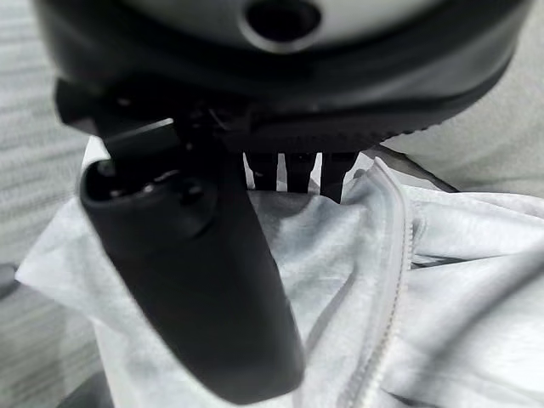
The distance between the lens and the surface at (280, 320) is 7.3cm.
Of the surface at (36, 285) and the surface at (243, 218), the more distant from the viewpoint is the surface at (36, 285).
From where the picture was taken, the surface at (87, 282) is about 10.9cm away.
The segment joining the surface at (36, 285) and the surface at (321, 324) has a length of 11.9cm.
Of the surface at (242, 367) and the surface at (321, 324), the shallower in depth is the surface at (242, 367).
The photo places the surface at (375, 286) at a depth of 10.0cm.
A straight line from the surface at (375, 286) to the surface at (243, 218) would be 6.7cm long.
